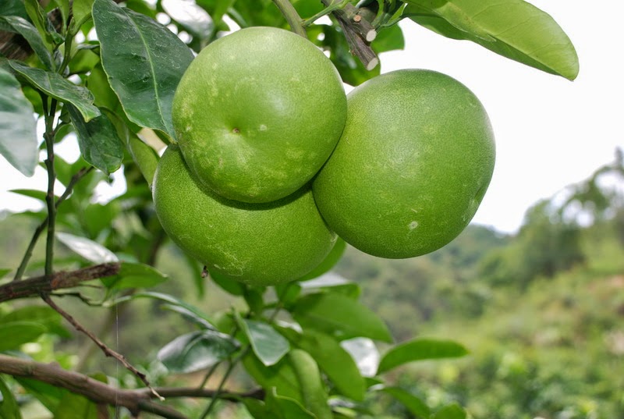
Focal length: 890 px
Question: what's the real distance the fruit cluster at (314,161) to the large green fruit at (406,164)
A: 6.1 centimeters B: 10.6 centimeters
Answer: A

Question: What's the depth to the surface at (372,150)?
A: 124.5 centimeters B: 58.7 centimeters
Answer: B

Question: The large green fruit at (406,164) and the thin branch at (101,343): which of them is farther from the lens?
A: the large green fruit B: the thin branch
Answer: B

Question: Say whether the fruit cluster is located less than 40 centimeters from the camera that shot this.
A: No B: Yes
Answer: A

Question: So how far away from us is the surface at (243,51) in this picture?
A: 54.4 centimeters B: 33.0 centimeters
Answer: A

